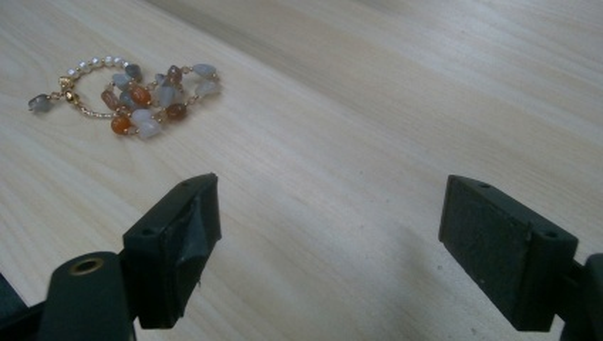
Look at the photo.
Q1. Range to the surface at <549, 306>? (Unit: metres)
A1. 0.064 m.

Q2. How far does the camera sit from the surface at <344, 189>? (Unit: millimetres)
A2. 130 mm.

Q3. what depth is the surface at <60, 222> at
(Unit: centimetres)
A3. 13.2 cm.

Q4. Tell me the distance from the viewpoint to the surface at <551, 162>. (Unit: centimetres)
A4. 13.0 cm.

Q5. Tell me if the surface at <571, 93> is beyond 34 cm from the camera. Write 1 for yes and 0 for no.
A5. 0

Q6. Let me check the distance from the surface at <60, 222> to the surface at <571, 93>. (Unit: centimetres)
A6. 23.9 cm.

